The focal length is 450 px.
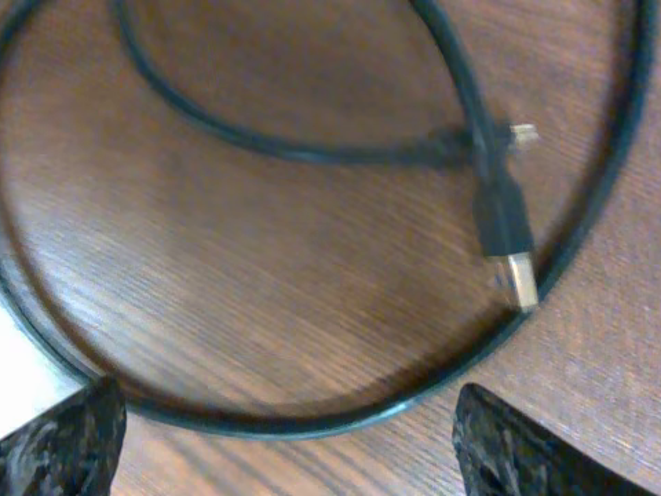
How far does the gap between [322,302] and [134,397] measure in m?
0.070

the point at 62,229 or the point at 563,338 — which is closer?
the point at 563,338

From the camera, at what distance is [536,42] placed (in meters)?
0.136

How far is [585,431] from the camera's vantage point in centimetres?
12.7

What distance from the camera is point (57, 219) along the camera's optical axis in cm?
15.0

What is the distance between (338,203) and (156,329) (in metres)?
0.072

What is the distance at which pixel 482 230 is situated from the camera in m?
0.134

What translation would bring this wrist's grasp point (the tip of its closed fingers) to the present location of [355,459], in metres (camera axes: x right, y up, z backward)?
(0.016, -0.028, -0.038)

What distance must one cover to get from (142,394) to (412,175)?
111mm

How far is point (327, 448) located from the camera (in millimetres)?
134

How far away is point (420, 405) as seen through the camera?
132 mm

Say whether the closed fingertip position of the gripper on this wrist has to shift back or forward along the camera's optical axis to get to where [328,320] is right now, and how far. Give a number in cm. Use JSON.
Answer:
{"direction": "forward", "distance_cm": 4.2}

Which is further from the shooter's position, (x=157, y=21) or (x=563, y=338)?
(x=157, y=21)

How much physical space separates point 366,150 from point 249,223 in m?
0.043

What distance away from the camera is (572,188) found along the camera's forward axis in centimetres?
13.2

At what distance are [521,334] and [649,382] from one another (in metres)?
0.034

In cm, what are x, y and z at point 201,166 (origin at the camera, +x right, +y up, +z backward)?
(-4.3, 2.7, -14.5)

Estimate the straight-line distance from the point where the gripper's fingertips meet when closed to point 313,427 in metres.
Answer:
0.044

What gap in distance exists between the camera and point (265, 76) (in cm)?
14.5

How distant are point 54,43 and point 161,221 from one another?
82 millimetres

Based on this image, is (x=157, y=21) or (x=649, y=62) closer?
(x=649, y=62)

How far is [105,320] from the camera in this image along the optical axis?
0.476 ft

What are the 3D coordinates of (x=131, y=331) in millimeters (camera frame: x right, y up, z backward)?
(-66, -28, -144)

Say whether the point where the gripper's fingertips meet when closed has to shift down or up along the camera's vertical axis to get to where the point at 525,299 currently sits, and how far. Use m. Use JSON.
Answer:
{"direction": "up", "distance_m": 0.020}

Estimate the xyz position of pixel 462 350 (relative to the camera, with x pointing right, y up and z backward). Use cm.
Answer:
(3.7, -2.9, -13.2)
